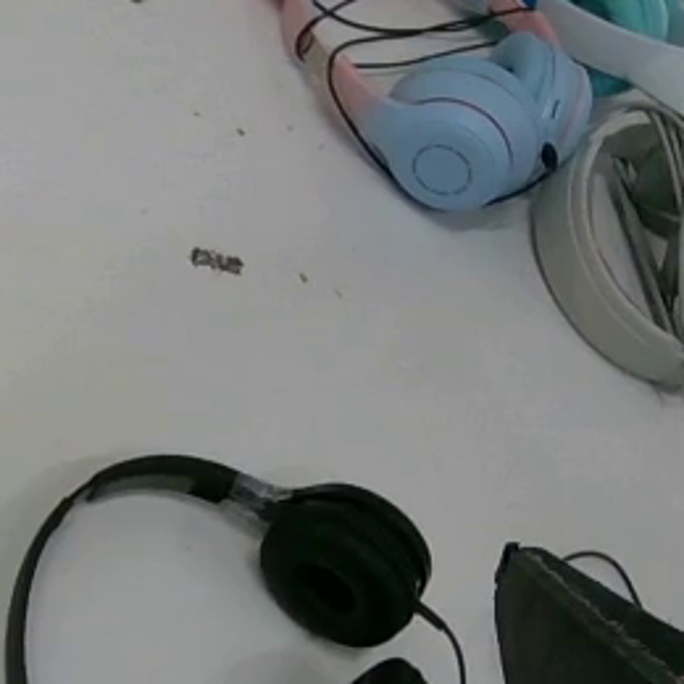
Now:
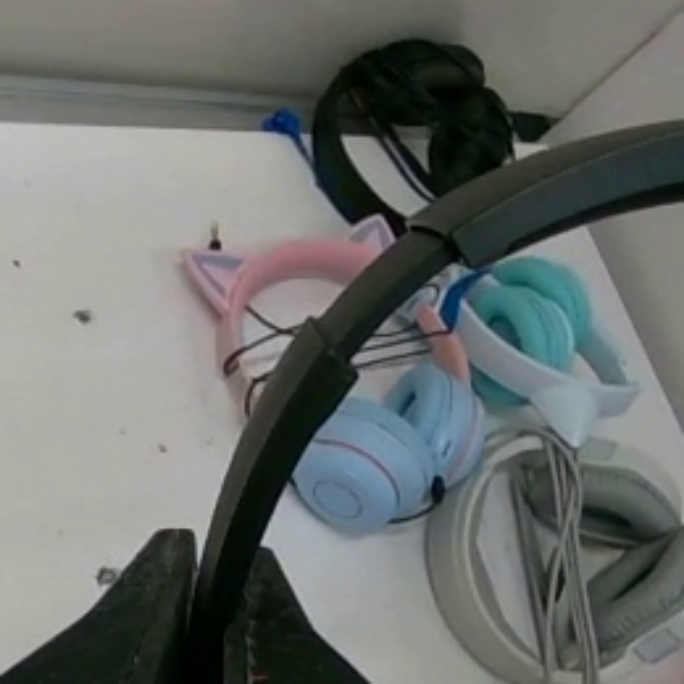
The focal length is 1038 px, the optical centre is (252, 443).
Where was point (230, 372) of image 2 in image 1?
[304, 52]
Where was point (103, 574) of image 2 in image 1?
[198, 255]
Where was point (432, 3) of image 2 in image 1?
out of view
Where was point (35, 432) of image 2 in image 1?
[100, 109]
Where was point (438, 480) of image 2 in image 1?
[548, 147]
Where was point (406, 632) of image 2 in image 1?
[526, 327]
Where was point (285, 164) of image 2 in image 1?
out of view
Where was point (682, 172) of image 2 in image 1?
moved
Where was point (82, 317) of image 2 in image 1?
out of view
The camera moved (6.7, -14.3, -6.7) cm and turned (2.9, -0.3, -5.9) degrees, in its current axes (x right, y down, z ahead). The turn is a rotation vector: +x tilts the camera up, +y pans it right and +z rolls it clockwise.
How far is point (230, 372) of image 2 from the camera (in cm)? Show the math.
Match in image 1: (304, 52)
Lens distortion: small
Corrected for the turn = (304, 52) rotated by (-2.9, 0.3, 5.9) degrees = (345, 118)
Shift in y = 118 − 372 = -254 px
Pixels from centre = 118 − 443 = -325 px
Depth = (focal length × move down − pixels from centre × move ahead) ÷ shift = (1038 × (-14.3) − (-325) × (-6.7)) ÷ (-254) = (-14843.4 − 2177.5) ÷ (-254) = -17020.9 ÷ (-254) = 67.0 cm
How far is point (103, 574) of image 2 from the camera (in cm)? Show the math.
Match in image 1: (198, 255)
Lens distortion: small
Corrected for the turn = (198, 255) rotated by (-2.9, 0.3, 5.9) degrees = (221, 305)
Shift in y = 305 − 574 = -269 px
Pixels from centre = 305 − 443 = -138 px
Depth = (focal length × move down − pixels from centre × move ahead) ÷ shift = (1038 × (-14.3) − (-138) × (-6.7)) ÷ (-269) = (-14843.4 − 924.6) ÷ (-269) = -15768 ÷ (-269) = 58.6 cm
